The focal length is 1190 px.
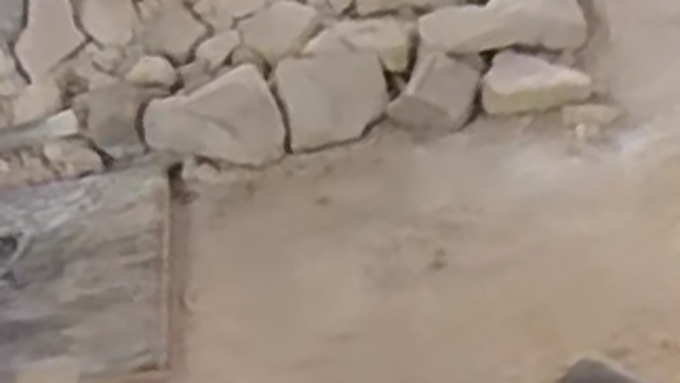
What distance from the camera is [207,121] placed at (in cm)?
104.4

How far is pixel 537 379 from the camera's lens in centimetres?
83.0

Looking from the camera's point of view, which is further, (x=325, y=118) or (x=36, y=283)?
(x=325, y=118)

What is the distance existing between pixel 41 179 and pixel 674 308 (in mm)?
551

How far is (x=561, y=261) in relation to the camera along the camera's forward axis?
92.2cm

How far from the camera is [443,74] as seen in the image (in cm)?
108.4

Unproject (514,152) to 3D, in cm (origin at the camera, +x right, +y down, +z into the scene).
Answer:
(15.3, -3.4, 104.0)

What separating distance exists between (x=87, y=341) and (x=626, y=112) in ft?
1.661

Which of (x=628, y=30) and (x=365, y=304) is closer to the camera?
(x=365, y=304)

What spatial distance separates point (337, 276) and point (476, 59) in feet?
0.901

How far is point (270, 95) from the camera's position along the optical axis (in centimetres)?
106.5

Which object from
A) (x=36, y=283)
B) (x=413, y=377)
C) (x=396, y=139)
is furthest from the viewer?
(x=396, y=139)

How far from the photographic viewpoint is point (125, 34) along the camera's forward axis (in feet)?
3.938

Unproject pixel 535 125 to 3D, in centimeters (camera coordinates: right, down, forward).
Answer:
(17.5, -5.9, 105.5)

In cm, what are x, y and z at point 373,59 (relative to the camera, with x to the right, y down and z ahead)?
(3.1, -12.1, 110.1)

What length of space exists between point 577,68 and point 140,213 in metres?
0.424

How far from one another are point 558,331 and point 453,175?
205 mm

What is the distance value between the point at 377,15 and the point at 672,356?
49.0cm

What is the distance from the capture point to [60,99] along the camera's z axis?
3.604 feet

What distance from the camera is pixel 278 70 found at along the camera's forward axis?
42.95 inches

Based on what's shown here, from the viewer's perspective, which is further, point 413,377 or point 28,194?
point 28,194

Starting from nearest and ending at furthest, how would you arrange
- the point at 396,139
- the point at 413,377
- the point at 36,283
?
the point at 413,377 → the point at 36,283 → the point at 396,139

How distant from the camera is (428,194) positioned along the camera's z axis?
3.283 feet
